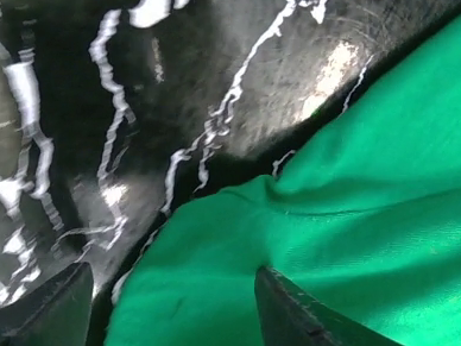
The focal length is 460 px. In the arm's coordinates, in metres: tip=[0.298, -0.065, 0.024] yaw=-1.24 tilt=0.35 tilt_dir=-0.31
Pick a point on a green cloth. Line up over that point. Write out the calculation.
Green cloth: at (411, 215)
Spot straight below the gripper: (170, 264)
Error right in the image ≈ 0.082 m
Error up in the image ≈ 0.013 m
Image right, in the arm's axes = (cos(yaw), sin(yaw)) = (cos(-1.24), sin(-1.24)) = (0.325, -0.946)
Image up, in the arm's axes = (-sin(yaw), cos(yaw)) = (0.946, 0.325)
Move = error right × image right + error up × image up = 0.082 × (0.325, -0.946) + 0.013 × (0.946, 0.325) = (0.039, -0.073) m
New position = tip + move = (0.298, -0.065) + (0.039, -0.073) = (0.337, -0.138) m
Distance to move = √(0.039² + (-0.073)²) = 0.083 m
Lined up before moving (within 0.02 m)? 0.083 ≥ 0.02, so no
